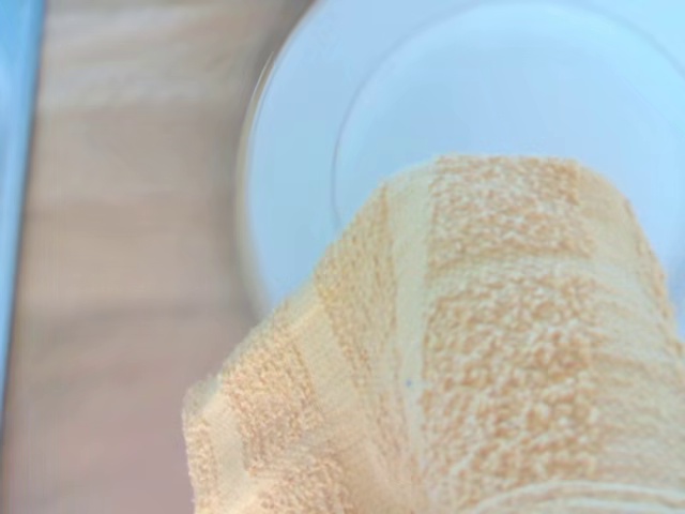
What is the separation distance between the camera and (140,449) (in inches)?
11.68

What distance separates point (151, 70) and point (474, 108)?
16.0 centimetres

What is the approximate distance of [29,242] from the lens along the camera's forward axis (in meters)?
0.31

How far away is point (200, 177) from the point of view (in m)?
0.31

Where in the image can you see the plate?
(482, 118)

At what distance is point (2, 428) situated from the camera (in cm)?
30.1

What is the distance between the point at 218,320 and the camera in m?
0.30

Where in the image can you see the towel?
(460, 353)

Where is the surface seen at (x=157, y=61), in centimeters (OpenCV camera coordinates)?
(-9.7, -9.9, 32.2)

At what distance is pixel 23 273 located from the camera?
0.31 m

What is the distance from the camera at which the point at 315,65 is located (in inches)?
11.80

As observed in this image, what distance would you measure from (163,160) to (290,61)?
0.08m

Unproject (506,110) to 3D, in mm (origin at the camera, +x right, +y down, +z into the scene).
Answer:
(72, -70, 300)

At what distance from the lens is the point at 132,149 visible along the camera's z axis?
1.038 ft

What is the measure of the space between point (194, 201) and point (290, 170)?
0.168 ft

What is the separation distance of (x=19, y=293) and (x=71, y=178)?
61 millimetres
